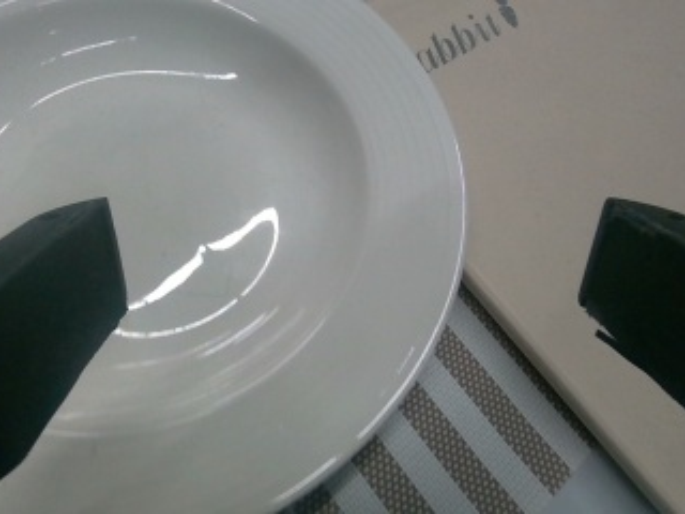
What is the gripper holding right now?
Nothing, it looks empty.

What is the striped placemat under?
The white plate.

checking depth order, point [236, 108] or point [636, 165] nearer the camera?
point [236, 108]

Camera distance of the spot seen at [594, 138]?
21.7 cm

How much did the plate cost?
Can't tell from the photo.

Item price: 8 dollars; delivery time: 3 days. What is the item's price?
8 dollars.

